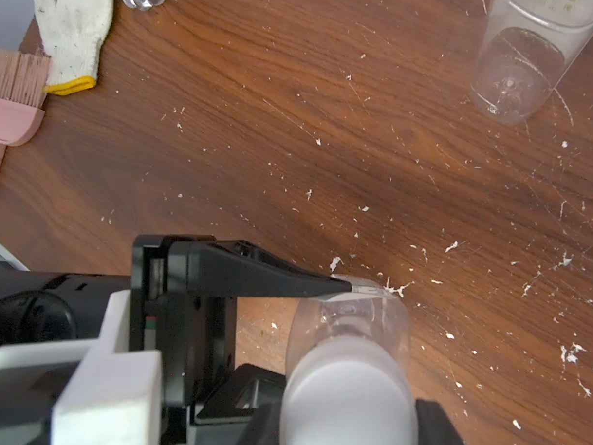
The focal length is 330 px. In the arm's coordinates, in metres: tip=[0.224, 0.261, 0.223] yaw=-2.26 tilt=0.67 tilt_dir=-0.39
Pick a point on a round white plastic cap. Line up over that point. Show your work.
Round white plastic cap: pixel (348, 426)
Spot straight below the gripper: (336, 421)
Offset right in the picture ≈ 0.006 m
Offset up in the picture ≈ 0.004 m
Picture right, in the arm's axes = (cos(yaw), sin(yaw)) = (cos(-2.26), sin(-2.26)) = (-0.636, -0.772)
Picture up, in the arm's axes = (-sin(yaw), cos(yaw)) = (0.772, -0.636)
Move = offset right × picture right + offset up × picture up = 0.006 × (-0.636, -0.772) + 0.004 × (0.772, -0.636) = (-0.001, -0.007) m
Goal = tip + move = (0.224, 0.261) + (-0.001, -0.007) = (0.223, 0.254) m
Distance to move = √((-0.001)² + (-0.007)²) = 0.007 m
Lined up to begin with (within 0.02 m)? 0.007 < 0.02, so yes
